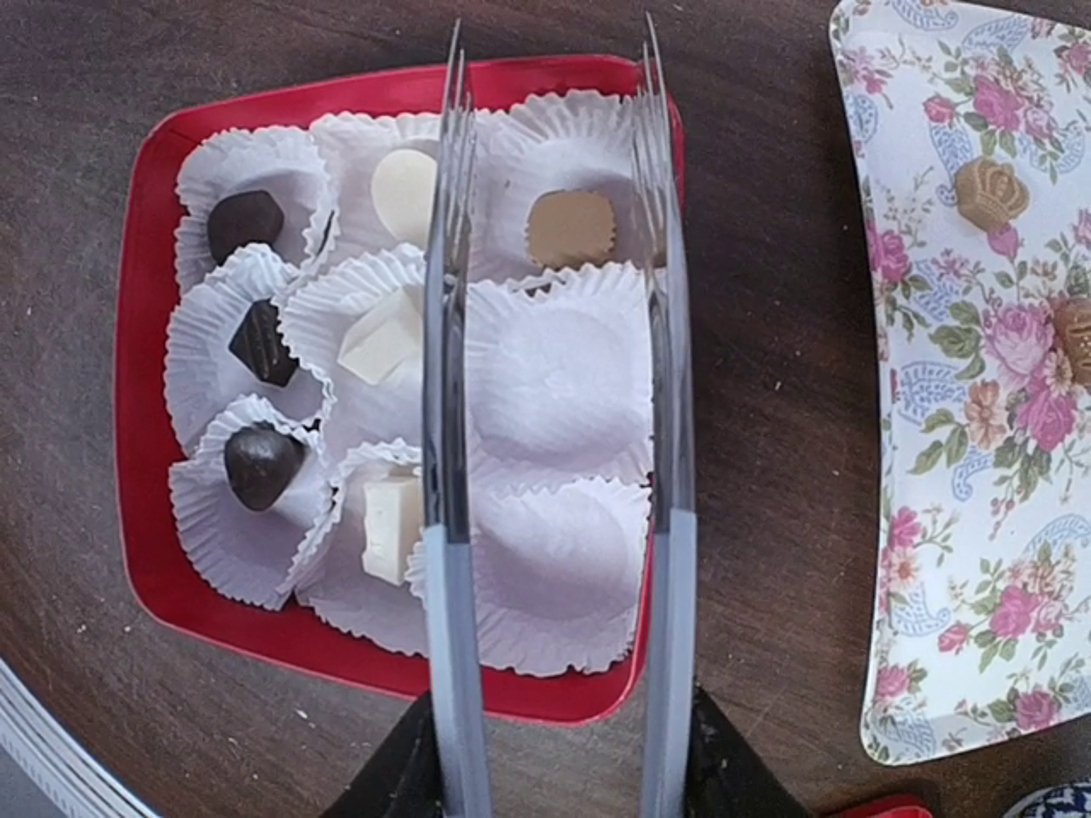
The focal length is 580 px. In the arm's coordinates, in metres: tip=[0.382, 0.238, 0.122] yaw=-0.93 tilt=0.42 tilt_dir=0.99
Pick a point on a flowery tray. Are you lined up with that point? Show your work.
Flowery tray: pixel (955, 513)
Spot straight below the gripper: (608, 557)
Error right in the picture ≈ 0.130 m
Error up in the picture ≈ 0.010 m
Picture right, in the arm's axes = (cos(yaw), sin(yaw)) = (cos(-0.93), sin(-0.93)) = (0.598, -0.802)
Picture up, in the arm's axes = (-sin(yaw), cos(yaw)) = (0.802, 0.598)
Move = error right × picture right + error up × picture up = 0.130 × (0.598, -0.802) + 0.010 × (0.802, 0.598) = (0.086, -0.098) m
Goal = tip + move = (0.382, 0.238) + (0.086, -0.098) = (0.468, 0.140) m
Length of the move = √(0.086² + (-0.098)²) = 0.130 m
Lined up (within 0.02 m)? 0.130 ≥ 0.02, so no
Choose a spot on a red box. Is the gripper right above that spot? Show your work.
Red box: pixel (145, 341)
Spot straight below the gripper: (608, 557)
Error right in the picture ≈ -0.162 m
Error up in the picture ≈ 0.079 m
Picture right, in the arm's axes = (cos(yaw), sin(yaw)) = (cos(-0.93), sin(-0.93)) = (0.598, -0.802)
Picture up, in the arm's axes = (-sin(yaw), cos(yaw)) = (0.802, 0.598)
Move = error right × picture right + error up × picture up = -0.162 × (0.598, -0.802) + 0.079 × (0.802, 0.598) = (-0.034, 0.177) m
Goal = tip + move = (0.382, 0.238) + (-0.034, 0.177) = (0.348, 0.415) m
Length of the move = √((-0.034)² + 0.177²) = 0.180 m
Lined up (within 0.02 m)? 0.180 ≥ 0.02, so no
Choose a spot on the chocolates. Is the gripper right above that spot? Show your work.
Chocolates: pixel (261, 466)
Spot straight below the gripper: (608, 557)
Error right in the picture ≈ -0.125 m
Error up in the picture ≈ 0.032 m
Picture right, in the arm's axes = (cos(yaw), sin(yaw)) = (cos(-0.93), sin(-0.93)) = (0.598, -0.802)
Picture up, in the arm's axes = (-sin(yaw), cos(yaw)) = (0.802, 0.598)
Move = error right × picture right + error up × picture up = -0.125 × (0.598, -0.802) + 0.032 × (0.802, 0.598) = (-0.049, 0.119) m
Goal = tip + move = (0.382, 0.238) + (-0.049, 0.119) = (0.333, 0.357) m
Length of the move = √((-0.049)² + 0.119²) = 0.129 m
Lined up (within 0.02 m)? 0.129 ≥ 0.02, so no
